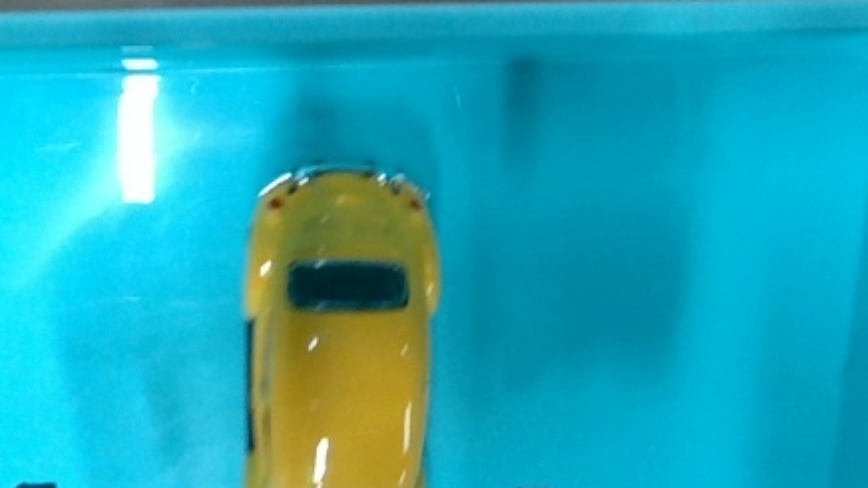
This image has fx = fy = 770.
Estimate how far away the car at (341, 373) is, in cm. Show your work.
Physical size ~ 3.9 cm
Endpoints: (247, 372), (428, 374)
Size in pixels = sqrt((428 - 247)**2 + (374 - 372)**2) = 181 px
Distance from the camera = focal length * physical size / size in pixels = 770 * 3.9 / 181 = 16.6 cm
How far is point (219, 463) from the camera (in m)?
0.208
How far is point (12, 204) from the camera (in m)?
0.186
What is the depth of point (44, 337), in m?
0.196
